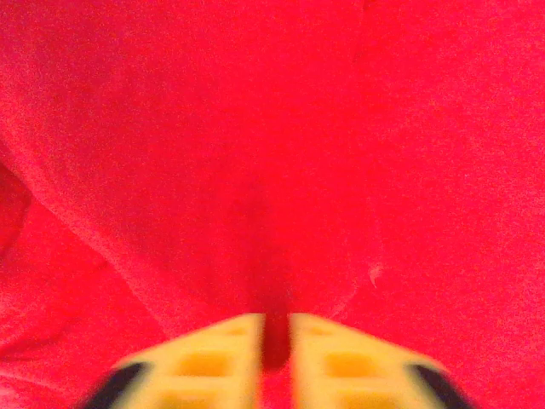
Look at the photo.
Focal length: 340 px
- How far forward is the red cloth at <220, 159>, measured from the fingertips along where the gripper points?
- 5.8 centimetres.
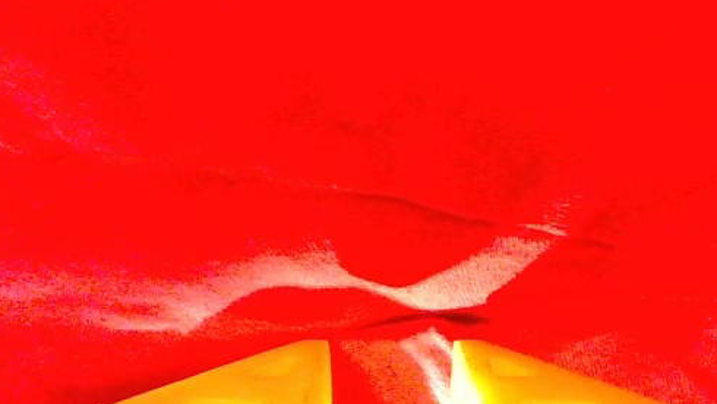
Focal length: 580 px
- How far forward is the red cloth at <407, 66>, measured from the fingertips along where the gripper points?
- 1.2 centimetres.
